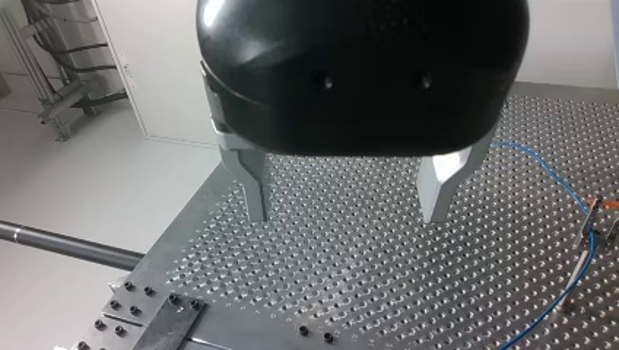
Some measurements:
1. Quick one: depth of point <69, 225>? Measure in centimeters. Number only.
174.7
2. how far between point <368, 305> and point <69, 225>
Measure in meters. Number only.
1.589
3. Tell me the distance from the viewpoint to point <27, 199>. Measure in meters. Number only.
1.892
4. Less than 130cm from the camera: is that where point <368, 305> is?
yes
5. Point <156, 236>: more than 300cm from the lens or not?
no
